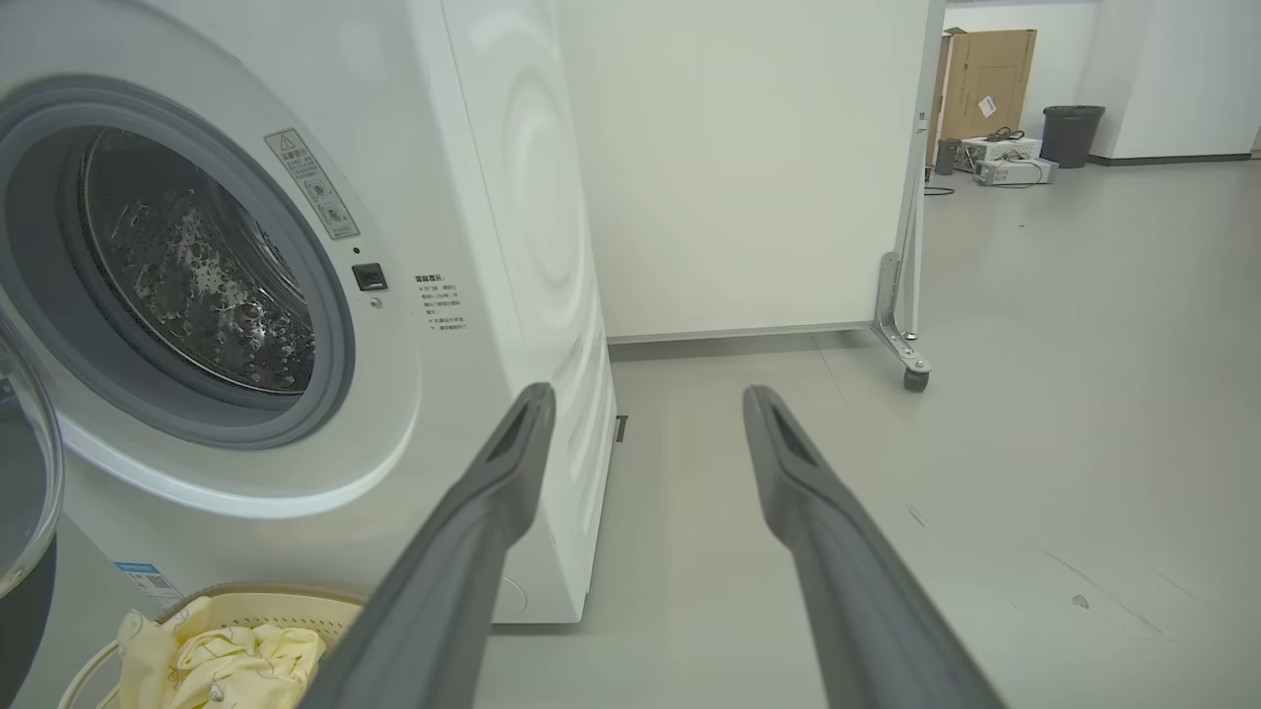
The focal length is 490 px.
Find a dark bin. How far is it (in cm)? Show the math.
Position in the image: (1070, 129)
Opposite edges: (1043, 135), (1093, 137)
Apparent size = sqrt((1093 - 1043)^2 + (137 - 135)^2) = 50 px
Real size ≈ 21.4 cm
Depth = focal length * real size / apparent size = 490 * 21.4 / 50 = 209.7 cm
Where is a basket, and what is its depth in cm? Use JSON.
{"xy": [291, 607], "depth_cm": 47.1}
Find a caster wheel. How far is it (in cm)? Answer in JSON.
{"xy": [917, 377], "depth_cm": 83.3}
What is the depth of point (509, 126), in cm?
39.1
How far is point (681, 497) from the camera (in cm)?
69.5
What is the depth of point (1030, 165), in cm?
202.3
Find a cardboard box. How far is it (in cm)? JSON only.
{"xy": [982, 57], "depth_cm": 217.3}
